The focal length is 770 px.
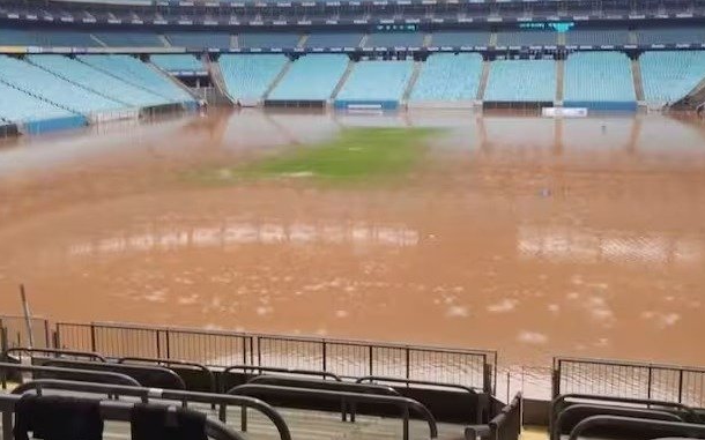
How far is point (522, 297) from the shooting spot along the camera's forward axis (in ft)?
54.8

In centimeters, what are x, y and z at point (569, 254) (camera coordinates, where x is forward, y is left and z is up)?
(1994, -557, -89)

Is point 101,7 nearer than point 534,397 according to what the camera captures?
No

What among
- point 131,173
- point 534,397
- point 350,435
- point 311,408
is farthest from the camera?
point 131,173

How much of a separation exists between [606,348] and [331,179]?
18766 mm

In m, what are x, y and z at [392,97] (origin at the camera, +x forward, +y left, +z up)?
(69.88, -3.62, 11.13)

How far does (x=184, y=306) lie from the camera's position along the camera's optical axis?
16448mm

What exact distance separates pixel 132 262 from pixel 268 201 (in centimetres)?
797

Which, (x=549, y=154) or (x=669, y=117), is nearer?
(x=549, y=154)

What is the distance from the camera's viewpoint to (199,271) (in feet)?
62.0

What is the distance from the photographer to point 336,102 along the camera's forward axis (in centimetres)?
7061

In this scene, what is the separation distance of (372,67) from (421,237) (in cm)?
5670

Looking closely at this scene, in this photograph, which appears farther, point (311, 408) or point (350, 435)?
point (311, 408)

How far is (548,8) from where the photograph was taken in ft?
244

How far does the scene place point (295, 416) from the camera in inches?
363

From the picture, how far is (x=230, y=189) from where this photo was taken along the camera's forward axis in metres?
29.3

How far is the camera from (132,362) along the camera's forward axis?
1078 centimetres

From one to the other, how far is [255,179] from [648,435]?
24528mm

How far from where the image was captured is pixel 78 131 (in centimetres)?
5243

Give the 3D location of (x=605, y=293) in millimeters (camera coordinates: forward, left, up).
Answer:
(16872, -5488, -1602)

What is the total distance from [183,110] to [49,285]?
5262cm

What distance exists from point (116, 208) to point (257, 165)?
1014cm

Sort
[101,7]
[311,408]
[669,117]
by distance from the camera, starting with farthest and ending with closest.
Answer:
[101,7]
[669,117]
[311,408]
